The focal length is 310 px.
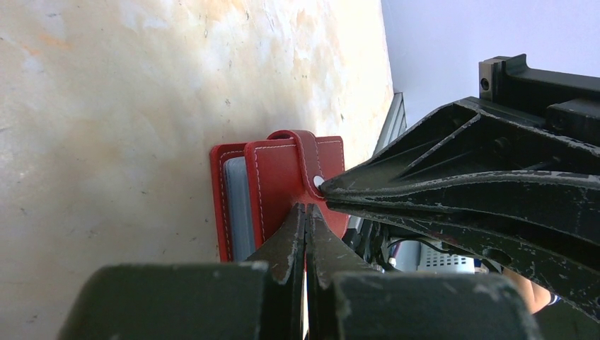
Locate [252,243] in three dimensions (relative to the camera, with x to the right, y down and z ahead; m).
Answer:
(-0.022, 0.030, 0.127)

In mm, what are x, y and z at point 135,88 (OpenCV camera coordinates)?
(-55, -26, 98)

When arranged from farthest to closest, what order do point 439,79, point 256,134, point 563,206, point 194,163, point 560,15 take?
point 439,79
point 560,15
point 256,134
point 194,163
point 563,206

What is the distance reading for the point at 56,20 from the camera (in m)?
0.079

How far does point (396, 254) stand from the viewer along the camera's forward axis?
427mm

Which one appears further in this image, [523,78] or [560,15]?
[560,15]

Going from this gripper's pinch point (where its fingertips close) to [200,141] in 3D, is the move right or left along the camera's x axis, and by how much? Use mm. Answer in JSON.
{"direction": "left", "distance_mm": 42}

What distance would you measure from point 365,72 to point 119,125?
0.313 meters

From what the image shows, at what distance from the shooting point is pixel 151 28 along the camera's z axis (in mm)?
104

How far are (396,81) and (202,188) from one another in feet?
1.796

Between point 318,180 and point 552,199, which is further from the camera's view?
point 318,180

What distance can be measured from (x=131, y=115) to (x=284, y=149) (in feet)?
0.204

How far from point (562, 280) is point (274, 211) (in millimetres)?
103

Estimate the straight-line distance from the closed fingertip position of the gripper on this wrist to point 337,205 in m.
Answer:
0.016

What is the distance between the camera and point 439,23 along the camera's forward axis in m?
0.508

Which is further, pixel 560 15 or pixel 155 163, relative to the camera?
pixel 560 15

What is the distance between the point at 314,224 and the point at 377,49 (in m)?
0.384

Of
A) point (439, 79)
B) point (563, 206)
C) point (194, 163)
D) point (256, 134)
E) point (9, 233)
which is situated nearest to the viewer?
point (9, 233)

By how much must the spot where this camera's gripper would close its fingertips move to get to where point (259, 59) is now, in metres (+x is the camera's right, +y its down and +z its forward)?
(-0.024, -0.078, 0.014)

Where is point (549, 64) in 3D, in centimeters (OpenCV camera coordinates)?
(39.2, -16.9, 48.5)

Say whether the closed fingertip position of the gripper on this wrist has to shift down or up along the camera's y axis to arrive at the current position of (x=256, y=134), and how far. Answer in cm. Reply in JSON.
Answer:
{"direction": "up", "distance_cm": 3.7}

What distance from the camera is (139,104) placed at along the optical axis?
0.326ft

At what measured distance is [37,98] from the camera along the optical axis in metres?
0.075

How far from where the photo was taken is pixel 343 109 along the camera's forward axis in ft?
0.930

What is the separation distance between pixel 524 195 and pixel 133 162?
12.6 centimetres

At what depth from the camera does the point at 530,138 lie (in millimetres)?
109

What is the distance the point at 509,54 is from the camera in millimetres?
498
